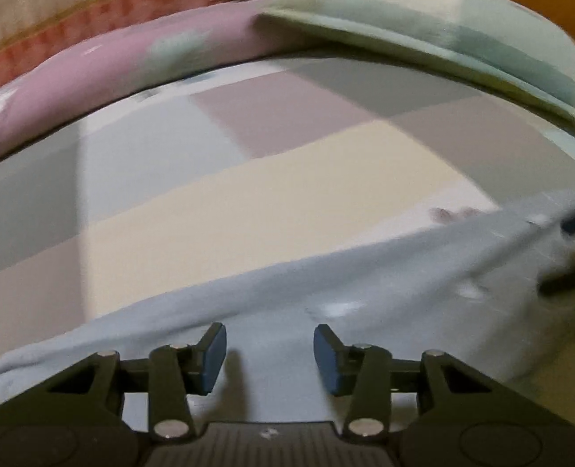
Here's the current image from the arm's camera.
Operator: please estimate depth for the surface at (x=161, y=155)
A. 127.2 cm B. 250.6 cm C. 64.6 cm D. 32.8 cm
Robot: D
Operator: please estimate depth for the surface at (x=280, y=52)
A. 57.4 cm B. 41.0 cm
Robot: A
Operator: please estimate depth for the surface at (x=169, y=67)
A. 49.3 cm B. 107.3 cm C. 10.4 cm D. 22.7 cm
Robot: A
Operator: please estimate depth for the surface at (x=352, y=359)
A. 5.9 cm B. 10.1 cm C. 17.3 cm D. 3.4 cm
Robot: B
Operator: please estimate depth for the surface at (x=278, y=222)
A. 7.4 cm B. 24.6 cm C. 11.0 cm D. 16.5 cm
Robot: B
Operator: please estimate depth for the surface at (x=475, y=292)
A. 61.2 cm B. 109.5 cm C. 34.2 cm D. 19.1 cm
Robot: D
